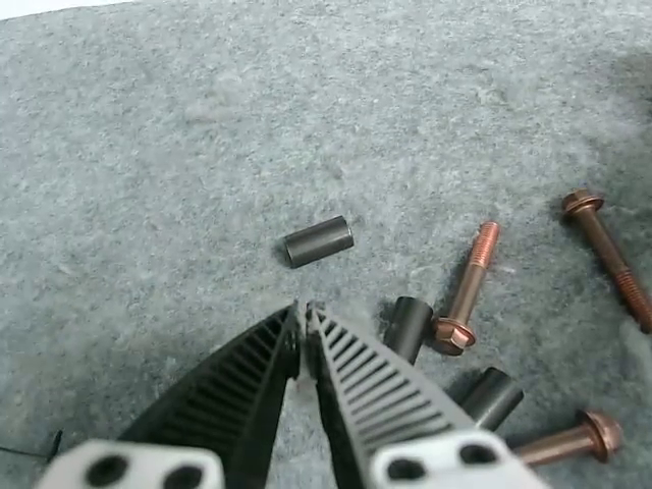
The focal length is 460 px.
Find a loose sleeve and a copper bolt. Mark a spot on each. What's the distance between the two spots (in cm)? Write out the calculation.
Loose sleeve: at (318, 241), depth ≈ 22.7 cm
Copper bolt: at (470, 274), depth ≈ 21.7 cm
Offset across the image ≈ 7.3 cm
Depth offset = 22.7 − 21.7 = 1.0 cm
Total distance = √(offset across the image² + depth offset²) = √(7.3² + 1.0²) = 7.4 cm
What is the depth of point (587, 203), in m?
0.225
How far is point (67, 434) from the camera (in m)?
0.203
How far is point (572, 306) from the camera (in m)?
0.210
